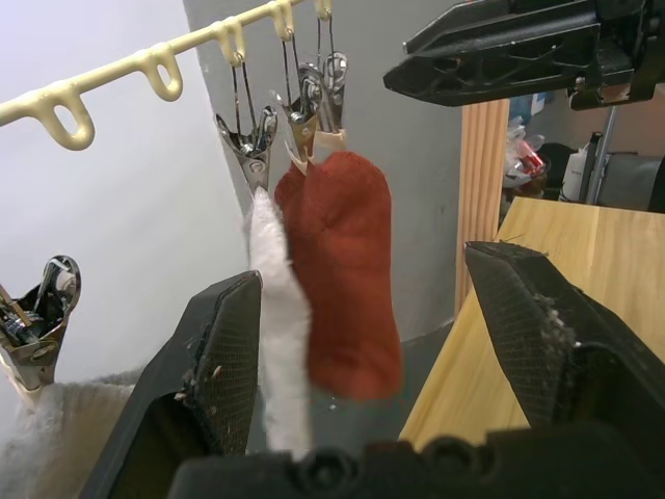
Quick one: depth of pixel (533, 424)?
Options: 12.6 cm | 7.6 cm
7.6 cm
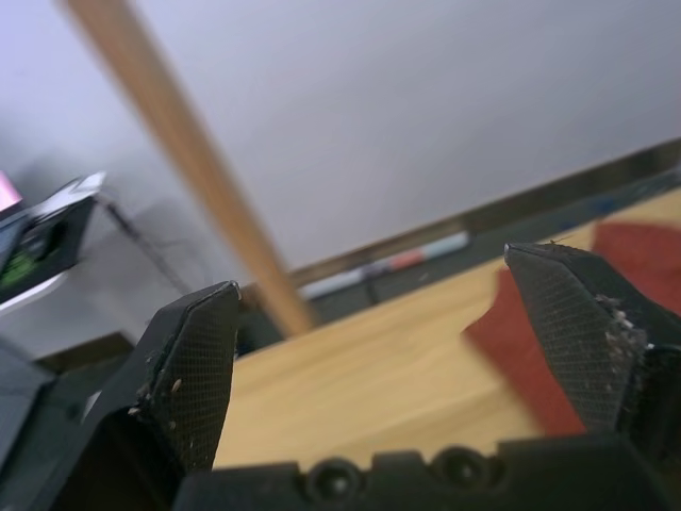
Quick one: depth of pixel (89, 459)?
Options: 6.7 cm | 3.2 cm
6.7 cm
